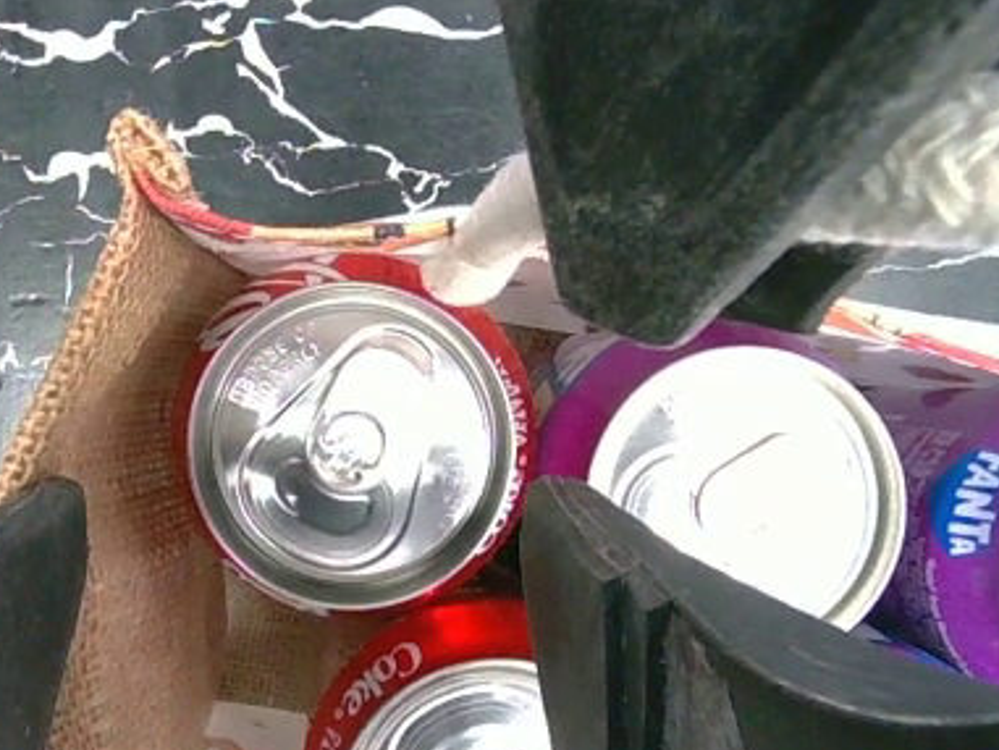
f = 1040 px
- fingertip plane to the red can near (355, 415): 1.7 cm
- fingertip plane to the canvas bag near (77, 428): 0.5 cm
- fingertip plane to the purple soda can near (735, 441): 1.7 cm
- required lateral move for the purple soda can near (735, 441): right
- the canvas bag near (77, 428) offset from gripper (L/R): 3.2 cm left
